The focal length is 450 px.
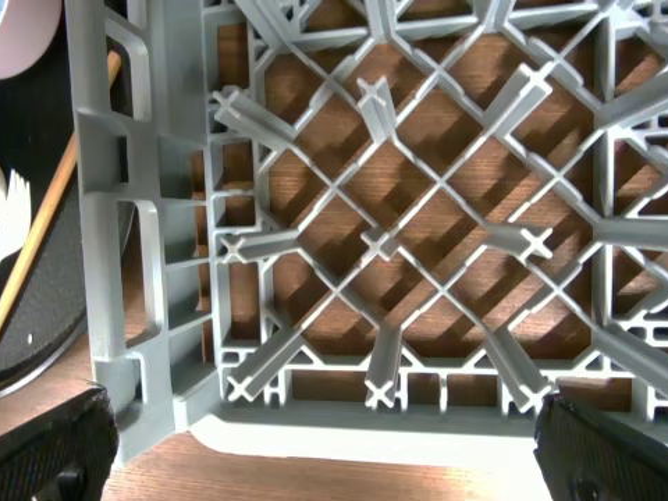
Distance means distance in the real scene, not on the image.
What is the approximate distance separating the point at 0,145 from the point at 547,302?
33.9cm

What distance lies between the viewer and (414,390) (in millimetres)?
248

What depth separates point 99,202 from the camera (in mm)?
171

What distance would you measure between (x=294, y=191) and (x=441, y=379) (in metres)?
0.130

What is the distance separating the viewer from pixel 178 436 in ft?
0.939

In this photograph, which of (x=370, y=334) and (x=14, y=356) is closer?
(x=370, y=334)

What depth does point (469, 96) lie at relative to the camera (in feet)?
0.777

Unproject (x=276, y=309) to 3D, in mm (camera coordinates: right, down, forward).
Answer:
(-34, 35, 266)

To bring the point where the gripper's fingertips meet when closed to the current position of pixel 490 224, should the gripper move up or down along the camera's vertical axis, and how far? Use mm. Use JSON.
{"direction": "up", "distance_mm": 47}

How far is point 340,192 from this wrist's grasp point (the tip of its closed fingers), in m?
0.148

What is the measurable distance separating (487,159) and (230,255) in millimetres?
148

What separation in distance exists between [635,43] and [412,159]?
121 mm

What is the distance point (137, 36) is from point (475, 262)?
196 millimetres

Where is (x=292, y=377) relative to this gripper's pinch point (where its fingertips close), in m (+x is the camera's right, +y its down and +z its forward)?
(-0.022, 0.040, 0.170)

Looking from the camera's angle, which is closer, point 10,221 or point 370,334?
point 370,334

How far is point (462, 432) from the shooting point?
8.79 inches

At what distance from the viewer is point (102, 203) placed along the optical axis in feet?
0.564

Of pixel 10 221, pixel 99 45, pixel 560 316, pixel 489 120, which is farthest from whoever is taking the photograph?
pixel 10 221

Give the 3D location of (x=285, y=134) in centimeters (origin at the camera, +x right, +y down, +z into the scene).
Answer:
(-2.4, -5.8, 22.6)

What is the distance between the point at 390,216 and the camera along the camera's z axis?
25.0cm

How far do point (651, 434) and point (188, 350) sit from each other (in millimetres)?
234

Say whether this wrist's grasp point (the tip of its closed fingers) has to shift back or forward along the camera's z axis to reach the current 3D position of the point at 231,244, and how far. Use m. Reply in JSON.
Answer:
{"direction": "forward", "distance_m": 0.072}

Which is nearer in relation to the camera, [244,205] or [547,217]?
[547,217]

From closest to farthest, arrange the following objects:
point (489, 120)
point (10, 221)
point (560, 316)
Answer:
point (489, 120) → point (560, 316) → point (10, 221)

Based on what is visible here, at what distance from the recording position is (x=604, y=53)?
212 mm

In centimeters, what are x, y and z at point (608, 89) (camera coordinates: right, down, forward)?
(12.9, -7.5, 21.2)

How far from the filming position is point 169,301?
0.225 meters
